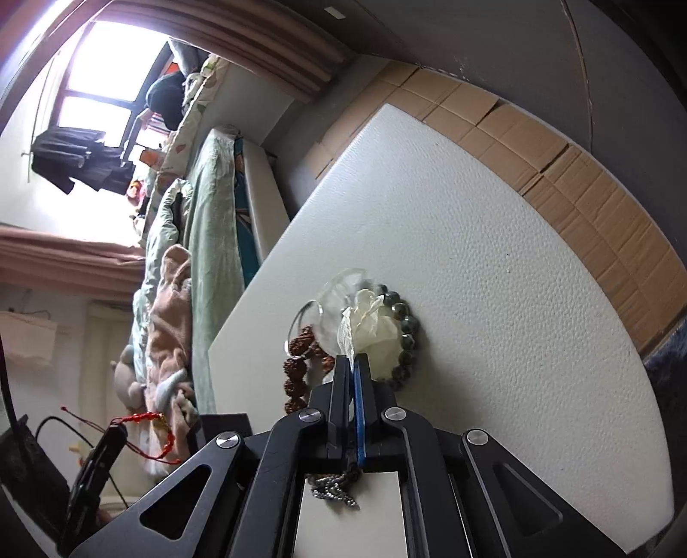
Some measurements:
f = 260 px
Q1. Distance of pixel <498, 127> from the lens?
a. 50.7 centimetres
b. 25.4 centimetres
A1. a

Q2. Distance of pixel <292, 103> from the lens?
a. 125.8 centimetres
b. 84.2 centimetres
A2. a

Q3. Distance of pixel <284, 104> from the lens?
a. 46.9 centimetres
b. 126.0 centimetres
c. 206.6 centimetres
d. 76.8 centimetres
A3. b

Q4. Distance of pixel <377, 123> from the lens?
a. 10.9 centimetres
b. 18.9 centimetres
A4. b

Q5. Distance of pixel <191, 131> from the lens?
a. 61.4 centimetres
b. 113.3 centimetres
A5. b

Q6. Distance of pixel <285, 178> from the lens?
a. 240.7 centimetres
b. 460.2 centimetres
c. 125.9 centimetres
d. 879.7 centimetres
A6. c

